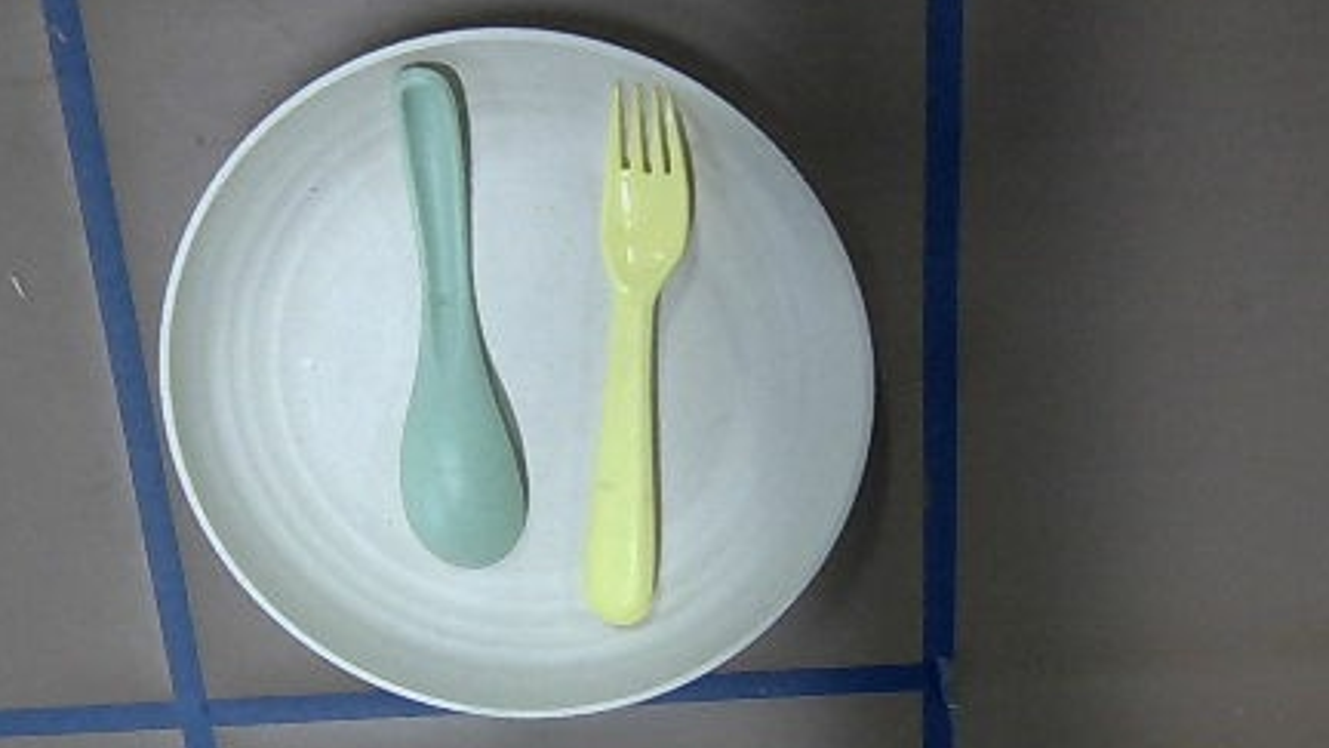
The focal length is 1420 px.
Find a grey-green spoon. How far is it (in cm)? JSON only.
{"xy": [462, 490], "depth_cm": 42.4}
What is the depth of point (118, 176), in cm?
40.6
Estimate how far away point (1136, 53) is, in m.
0.395
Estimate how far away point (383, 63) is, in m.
0.384
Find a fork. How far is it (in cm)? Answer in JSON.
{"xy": [647, 173], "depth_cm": 39.7}
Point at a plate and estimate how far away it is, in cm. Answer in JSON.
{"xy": [293, 290], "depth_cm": 41.4}
